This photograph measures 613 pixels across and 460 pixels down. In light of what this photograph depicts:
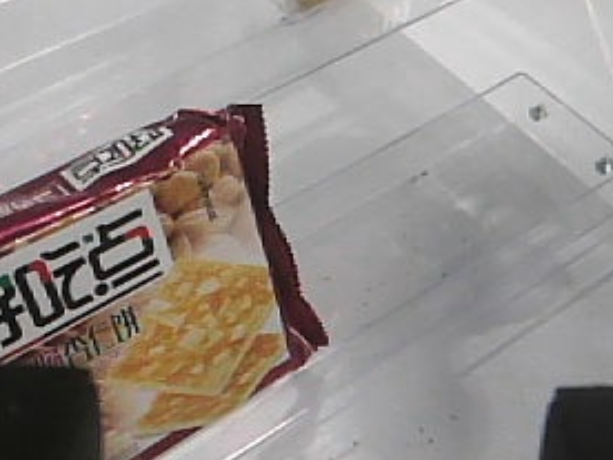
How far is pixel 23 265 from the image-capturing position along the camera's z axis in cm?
34.5

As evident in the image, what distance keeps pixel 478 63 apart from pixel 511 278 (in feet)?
0.482

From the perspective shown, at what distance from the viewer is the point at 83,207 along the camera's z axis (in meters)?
0.351

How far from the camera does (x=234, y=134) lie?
37.5 cm

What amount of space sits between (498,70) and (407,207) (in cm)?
11.2

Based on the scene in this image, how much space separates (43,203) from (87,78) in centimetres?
23.5

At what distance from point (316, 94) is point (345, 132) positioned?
3.2cm

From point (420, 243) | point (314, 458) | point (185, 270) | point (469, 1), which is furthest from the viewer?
point (469, 1)

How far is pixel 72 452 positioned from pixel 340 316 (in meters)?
0.377

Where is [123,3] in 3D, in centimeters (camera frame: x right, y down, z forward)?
(-9.1, -11.3, 54.1)

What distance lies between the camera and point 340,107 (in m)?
0.565

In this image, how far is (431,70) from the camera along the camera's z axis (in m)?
0.581

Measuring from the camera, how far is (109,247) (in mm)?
359

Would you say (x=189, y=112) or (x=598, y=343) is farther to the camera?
(x=598, y=343)

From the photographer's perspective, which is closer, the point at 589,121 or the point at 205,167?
the point at 205,167

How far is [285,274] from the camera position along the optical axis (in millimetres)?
415

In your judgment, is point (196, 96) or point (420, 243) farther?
point (420, 243)

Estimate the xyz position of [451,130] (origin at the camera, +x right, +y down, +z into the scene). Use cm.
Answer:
(7.4, -5.1, 55.1)

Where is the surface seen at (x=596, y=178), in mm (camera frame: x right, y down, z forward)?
(141, -25, 526)

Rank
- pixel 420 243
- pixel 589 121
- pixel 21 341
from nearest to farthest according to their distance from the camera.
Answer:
1. pixel 21 341
2. pixel 420 243
3. pixel 589 121

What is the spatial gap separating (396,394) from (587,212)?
0.137 meters

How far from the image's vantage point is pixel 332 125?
0.556 m

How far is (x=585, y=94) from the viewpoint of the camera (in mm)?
565
